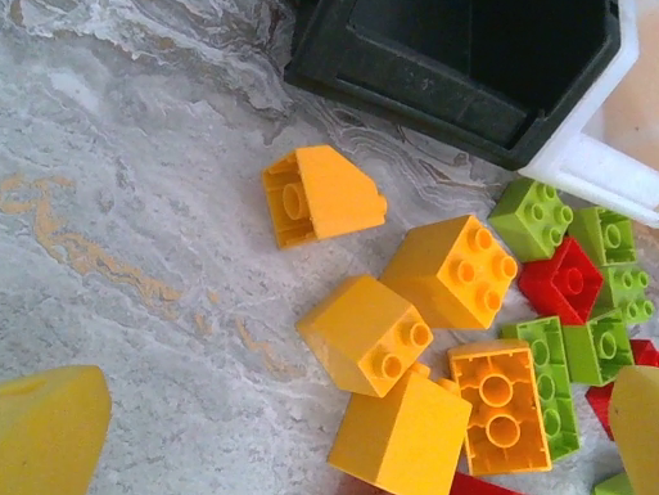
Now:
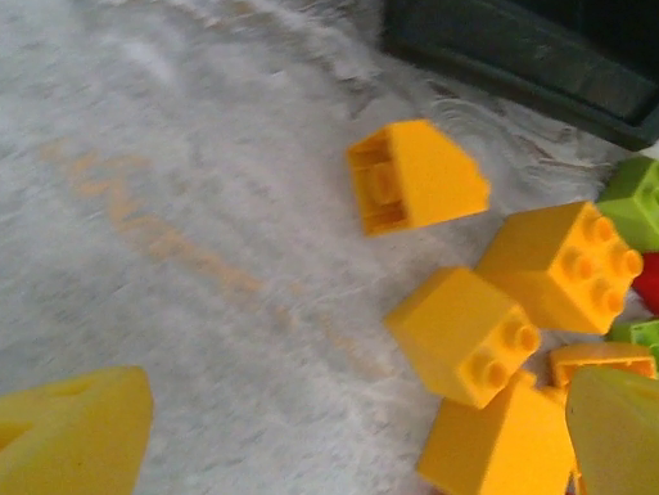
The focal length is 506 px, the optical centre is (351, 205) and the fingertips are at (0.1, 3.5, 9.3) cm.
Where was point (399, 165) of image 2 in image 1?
[306, 184]
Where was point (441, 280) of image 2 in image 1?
[347, 288]
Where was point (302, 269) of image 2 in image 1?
[221, 279]
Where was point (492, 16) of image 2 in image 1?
[381, 52]
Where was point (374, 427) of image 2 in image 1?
[288, 422]
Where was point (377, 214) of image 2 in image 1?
[289, 228]
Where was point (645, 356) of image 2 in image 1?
[522, 348]
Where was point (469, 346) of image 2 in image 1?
[370, 343]
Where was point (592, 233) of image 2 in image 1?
[475, 241]
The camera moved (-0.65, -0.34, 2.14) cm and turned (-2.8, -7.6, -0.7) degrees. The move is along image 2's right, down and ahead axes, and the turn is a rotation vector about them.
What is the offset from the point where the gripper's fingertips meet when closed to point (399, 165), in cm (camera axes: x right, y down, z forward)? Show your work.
Match in image 1: (306, 184)
Lens distortion: small
With the camera's turn undone = (306, 184) rotated by (2.8, 7.6, 0.7) degrees = (374, 159)
Shift in x = 374 - 399 = -25 px
Pixels from centre = 374 - 351 = 23 px
Depth = (focal length * move right - pixels from centre * move ahead) / shift = (506 * (-0.65) - 23 * 2.14) / (-25) = (-328.9 - 49.22) / (-25) = -378.12 / (-25) = 15.1 cm
Right of the camera = (x - centre x) * depth / focal length = (399 - 351) * 15.1 / 506 = 1.4 cm
Down from the camera = (y - centre y) * depth / focal length = (165 - 205) * 15.1 / 506 = -1.2 cm
From the fingertips = (right, down, depth) - fingertips = (1.4, -1.2, 15.1) - (0.1, 3.5, 9.3) = (1.3, -4.7, 5.8) cm
If I closed now, would that point be between the fingertips? no
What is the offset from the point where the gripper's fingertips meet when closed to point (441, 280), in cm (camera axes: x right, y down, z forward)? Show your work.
Match in image 1: (347, 288)
Lens distortion: small
With the camera's turn undone = (347, 288) rotated by (2.8, 7.6, 0.7) degrees = (413, 264)
Shift in x = 413 - 441 = -28 px
Pixels from centre = 413 - 351 = 62 px
Depth = (focal length * move right - pixels from centre * move ahead) / shift = (506 * (-0.65) - 62 * 2.14) / (-28) = (-328.9 - 132.68) / (-28) = -461.58 / (-28) = 16.5 cm
Right of the camera = (x - centre x) * depth / focal length = (441 - 351) * 16.5 / 506 = 2.9 cm
Down from the camera = (y - centre y) * depth / focal length = (280 - 205) * 16.5 / 506 = 2.4 cm
From the fingertips = (right, down, depth) - fingertips = (2.9, 2.4, 16.5) - (0.1, 3.5, 9.3) = (2.8, -1.1, 7.2) cm
If I closed now, would that point be between the fingertips? no
